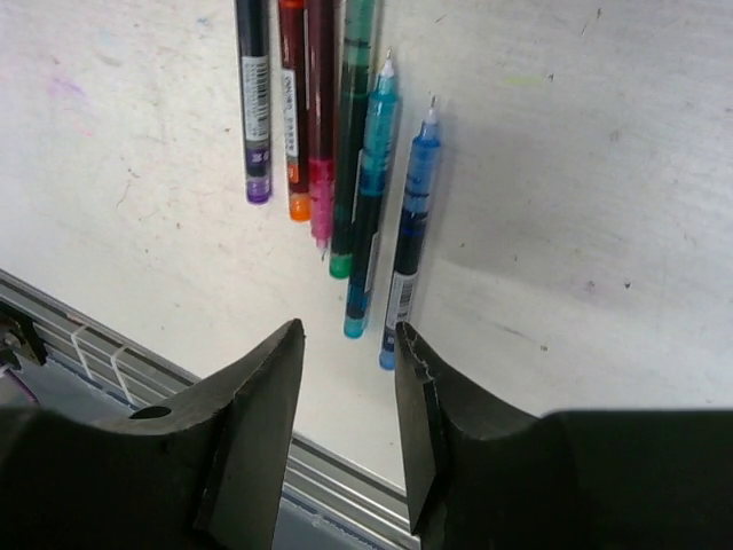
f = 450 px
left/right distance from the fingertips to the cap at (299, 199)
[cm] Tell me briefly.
2.0 cm to the left, more or less.
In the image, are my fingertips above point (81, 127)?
No.
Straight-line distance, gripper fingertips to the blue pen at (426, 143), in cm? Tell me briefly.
Around 6.6 cm to the blue pen at (426, 143).
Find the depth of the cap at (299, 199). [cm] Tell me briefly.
Roughly 17.6 cm from the viewpoint.
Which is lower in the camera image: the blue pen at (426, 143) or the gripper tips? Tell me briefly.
In the camera image, the gripper tips appear lower than the blue pen at (426, 143).
